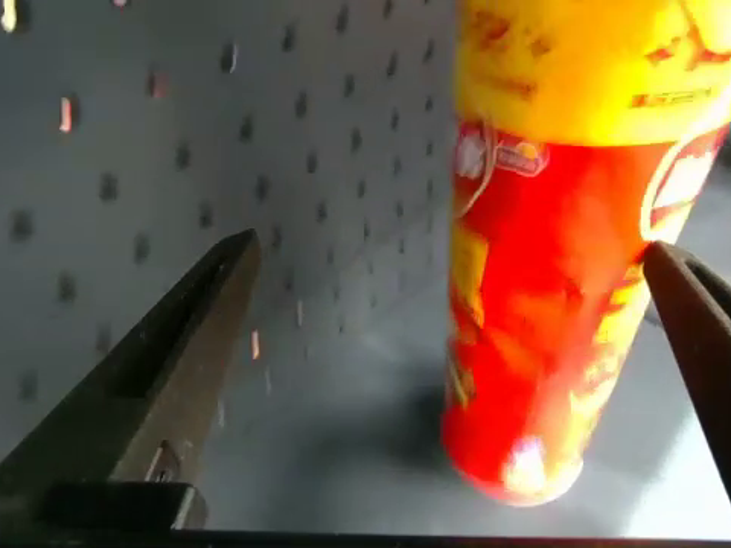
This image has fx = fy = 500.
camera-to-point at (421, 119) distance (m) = 0.247
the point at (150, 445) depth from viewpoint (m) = 0.077
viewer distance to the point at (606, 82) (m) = 0.093
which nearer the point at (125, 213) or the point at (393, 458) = point at (125, 213)
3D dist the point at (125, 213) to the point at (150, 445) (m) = 0.109
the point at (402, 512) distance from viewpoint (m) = 0.208
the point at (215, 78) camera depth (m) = 0.166
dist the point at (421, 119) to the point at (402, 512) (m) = 0.182
